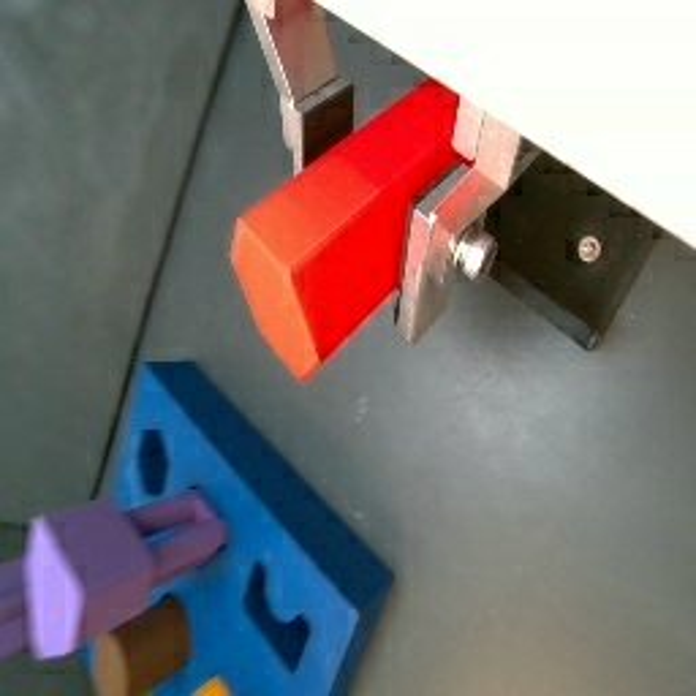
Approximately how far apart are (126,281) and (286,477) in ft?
0.725

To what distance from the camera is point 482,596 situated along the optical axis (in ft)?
0.817

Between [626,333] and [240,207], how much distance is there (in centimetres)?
27.9

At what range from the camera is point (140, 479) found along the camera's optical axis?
0.345 metres

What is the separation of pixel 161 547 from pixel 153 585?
1.6 cm

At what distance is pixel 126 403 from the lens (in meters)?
0.440

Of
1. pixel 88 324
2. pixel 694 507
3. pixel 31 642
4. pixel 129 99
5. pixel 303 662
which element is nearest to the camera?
pixel 694 507

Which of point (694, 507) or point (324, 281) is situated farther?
point (694, 507)

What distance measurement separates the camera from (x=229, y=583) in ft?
0.955

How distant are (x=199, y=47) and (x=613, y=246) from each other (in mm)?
324

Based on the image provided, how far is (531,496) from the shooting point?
0.771 ft

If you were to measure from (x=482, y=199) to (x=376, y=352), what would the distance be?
177mm

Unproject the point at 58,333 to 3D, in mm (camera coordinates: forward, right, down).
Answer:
(404, -269, -13)

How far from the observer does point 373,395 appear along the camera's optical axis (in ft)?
0.943

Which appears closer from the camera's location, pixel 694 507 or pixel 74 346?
pixel 694 507

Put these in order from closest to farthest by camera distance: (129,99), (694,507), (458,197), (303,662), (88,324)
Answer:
(458,197), (694,507), (303,662), (129,99), (88,324)

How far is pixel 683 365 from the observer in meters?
0.199

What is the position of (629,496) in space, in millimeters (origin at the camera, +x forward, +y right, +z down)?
(211, 145, 54)

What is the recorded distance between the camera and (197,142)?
14.89 inches

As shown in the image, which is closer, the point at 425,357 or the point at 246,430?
the point at 425,357

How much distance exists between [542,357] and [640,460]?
59 millimetres

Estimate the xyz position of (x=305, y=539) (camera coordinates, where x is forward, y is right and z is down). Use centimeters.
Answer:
(26.8, -2.1, 8.9)

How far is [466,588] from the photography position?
0.834ft
